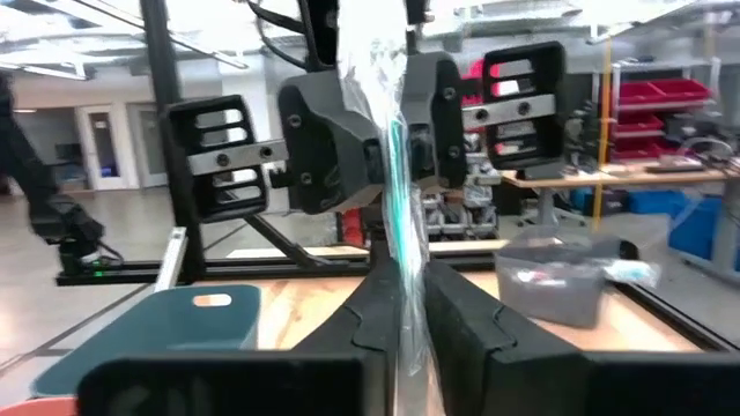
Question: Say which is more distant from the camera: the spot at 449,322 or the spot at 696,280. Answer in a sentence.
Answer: Between the spot at 449,322 and the spot at 696,280, the one lying at greater depth is the spot at 696,280.

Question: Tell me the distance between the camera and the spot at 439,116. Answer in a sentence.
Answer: The spot at 439,116 has a depth from the camera of 16.0 cm.

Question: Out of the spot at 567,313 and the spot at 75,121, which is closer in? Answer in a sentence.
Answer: The nearer to the camera, of the spot at 567,313 and the spot at 75,121, is the spot at 567,313.

